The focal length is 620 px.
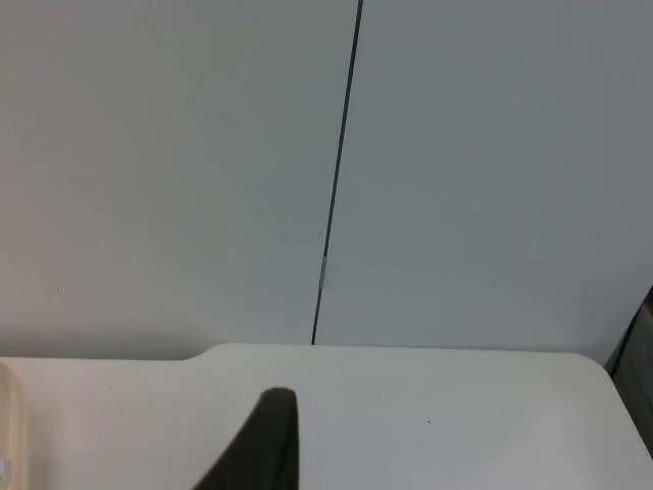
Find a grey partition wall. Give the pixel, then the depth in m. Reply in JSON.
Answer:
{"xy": [459, 174], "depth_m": 0.624}

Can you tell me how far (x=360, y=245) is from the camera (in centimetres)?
67.5

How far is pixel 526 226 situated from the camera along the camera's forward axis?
0.674 meters

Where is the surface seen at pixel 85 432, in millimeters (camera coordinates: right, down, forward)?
(-248, 175, 648)

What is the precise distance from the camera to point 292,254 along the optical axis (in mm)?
677

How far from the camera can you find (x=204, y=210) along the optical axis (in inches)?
24.93

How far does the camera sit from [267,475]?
0.261 feet

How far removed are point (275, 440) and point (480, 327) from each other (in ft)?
2.345

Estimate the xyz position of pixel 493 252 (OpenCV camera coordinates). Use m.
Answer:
(0.187, -0.011, 0.695)

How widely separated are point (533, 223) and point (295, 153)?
10.62 inches

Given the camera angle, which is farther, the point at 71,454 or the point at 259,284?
the point at 259,284

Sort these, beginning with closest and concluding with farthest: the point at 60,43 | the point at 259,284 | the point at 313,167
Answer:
the point at 60,43 → the point at 313,167 → the point at 259,284

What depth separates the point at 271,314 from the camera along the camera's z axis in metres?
0.735

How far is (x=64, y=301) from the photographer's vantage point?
70.1 centimetres

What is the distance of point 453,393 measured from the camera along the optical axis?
0.740m

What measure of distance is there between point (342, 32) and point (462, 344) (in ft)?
1.415

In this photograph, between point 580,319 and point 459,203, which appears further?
point 580,319

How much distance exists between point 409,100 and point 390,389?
0.341 meters
